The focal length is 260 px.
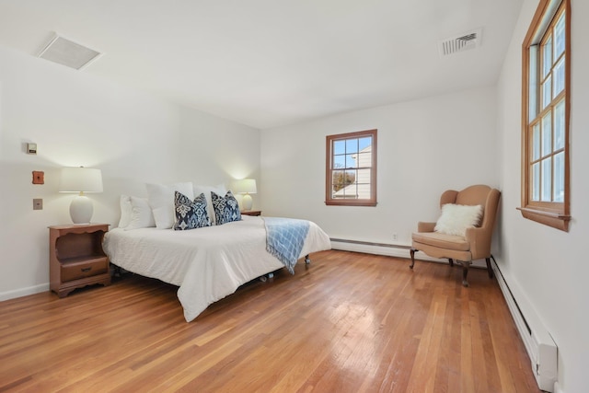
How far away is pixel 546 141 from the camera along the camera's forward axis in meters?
1.66

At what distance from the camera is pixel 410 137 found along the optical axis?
4004mm

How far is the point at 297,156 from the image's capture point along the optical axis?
17.0ft

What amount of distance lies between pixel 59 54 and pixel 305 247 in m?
3.28

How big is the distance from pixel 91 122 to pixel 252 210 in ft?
9.83

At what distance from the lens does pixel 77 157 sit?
2975mm

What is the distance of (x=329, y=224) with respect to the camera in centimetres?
484

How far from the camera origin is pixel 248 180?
192 inches

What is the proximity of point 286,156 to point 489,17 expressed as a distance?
3.70 m

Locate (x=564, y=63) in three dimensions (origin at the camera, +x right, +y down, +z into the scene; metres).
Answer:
(1.32, -0.65, 1.29)

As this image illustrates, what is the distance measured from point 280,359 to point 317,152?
3.85m

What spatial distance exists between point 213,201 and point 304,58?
82.1 inches

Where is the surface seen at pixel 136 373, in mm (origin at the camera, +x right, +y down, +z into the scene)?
(-865, 968, 1445)

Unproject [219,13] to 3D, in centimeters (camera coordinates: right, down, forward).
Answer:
(-58, -141, 203)

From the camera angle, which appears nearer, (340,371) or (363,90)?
(340,371)

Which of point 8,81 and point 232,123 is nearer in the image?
point 8,81

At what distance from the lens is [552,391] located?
1.29m

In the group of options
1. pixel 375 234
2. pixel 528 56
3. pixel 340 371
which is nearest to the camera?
pixel 340 371

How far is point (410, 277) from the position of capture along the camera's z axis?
314cm

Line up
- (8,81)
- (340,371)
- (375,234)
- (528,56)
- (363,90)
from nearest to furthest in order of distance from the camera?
(340,371) → (528,56) → (8,81) → (363,90) → (375,234)

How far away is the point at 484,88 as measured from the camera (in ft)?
11.4

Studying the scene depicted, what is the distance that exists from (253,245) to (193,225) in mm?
862

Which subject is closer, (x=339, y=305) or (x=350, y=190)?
(x=339, y=305)
